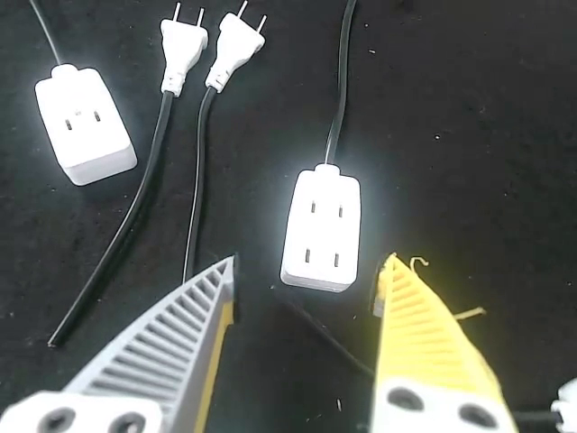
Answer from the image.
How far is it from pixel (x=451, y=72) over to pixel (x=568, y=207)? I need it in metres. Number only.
0.105

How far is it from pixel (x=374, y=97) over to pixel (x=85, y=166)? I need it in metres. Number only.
0.162

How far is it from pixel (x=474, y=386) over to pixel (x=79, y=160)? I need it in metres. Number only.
0.156

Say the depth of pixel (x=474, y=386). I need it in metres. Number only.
0.084

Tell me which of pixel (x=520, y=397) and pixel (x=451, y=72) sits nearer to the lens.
pixel (x=520, y=397)

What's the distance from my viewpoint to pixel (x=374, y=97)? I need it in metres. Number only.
0.243

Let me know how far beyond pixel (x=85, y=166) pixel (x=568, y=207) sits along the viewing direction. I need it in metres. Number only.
0.051

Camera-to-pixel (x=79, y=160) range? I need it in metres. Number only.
0.166

